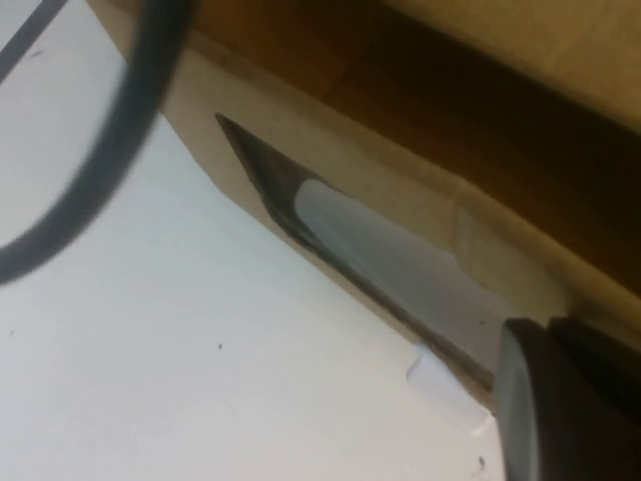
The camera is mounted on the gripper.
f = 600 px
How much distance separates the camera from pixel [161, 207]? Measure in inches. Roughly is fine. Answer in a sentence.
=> Relative to the camera, pixel [161, 207] sits at a depth of 19 inches.
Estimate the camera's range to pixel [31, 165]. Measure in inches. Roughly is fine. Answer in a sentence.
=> Pixel [31, 165] lies at roughly 21 inches from the camera.
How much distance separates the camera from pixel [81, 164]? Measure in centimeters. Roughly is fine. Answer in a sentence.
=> Seen from the camera, pixel [81, 164] lies at a depth of 52 centimeters.
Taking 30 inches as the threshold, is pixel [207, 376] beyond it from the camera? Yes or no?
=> no
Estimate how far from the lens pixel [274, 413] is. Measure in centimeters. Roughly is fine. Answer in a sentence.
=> The camera is separated from pixel [274, 413] by 40 centimeters.
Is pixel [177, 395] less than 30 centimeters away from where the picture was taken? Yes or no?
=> no
